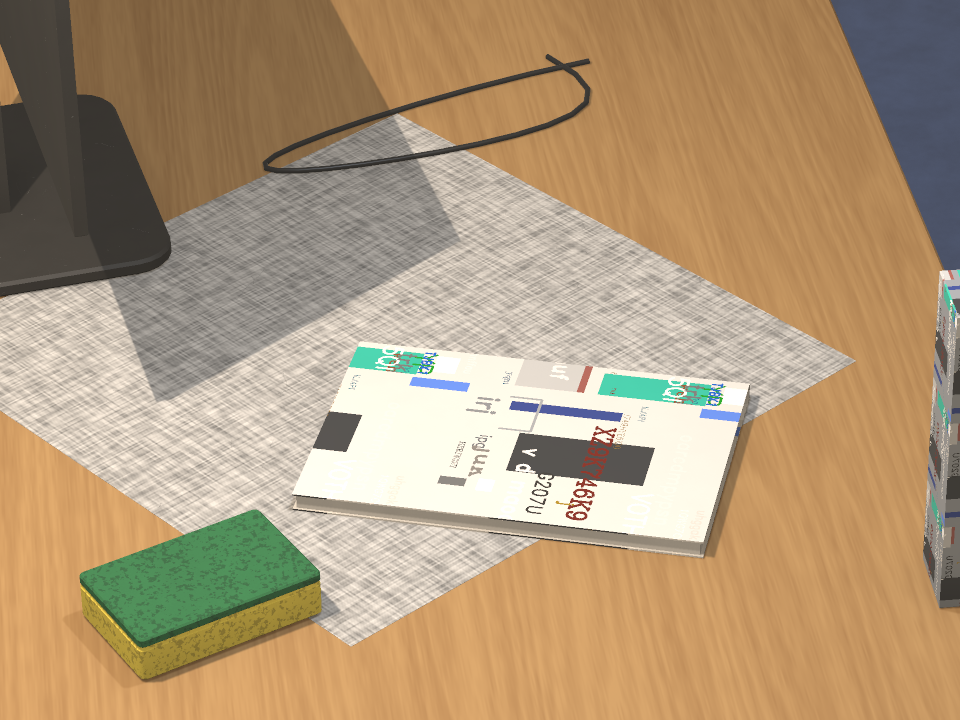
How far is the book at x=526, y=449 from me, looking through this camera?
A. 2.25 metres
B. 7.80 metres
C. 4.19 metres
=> A
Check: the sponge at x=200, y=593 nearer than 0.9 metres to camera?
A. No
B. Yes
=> A
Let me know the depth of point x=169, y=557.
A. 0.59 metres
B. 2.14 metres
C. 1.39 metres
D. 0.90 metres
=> B
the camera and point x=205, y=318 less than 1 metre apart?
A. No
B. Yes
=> A
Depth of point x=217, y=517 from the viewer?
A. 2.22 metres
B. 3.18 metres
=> A
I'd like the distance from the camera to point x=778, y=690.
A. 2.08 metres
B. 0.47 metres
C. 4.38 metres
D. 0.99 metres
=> A
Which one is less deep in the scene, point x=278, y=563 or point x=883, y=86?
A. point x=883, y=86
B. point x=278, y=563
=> B
